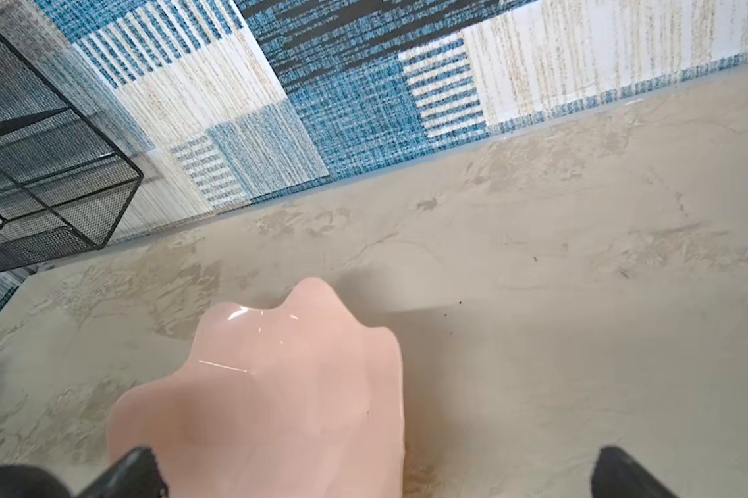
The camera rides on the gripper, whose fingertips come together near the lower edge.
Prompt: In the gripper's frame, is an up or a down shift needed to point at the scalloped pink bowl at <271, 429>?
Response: down

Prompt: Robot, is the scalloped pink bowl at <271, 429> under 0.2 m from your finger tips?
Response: no

